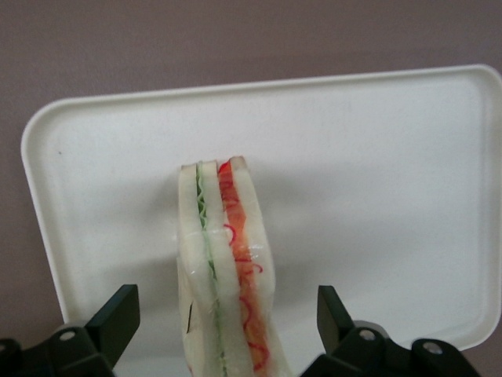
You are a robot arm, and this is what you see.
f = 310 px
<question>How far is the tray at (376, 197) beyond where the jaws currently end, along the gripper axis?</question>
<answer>Roughly 0.102 m.</answer>
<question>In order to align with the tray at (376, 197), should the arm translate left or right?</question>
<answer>From what I can see, right.</answer>
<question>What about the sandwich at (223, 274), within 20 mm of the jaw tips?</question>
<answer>yes</answer>
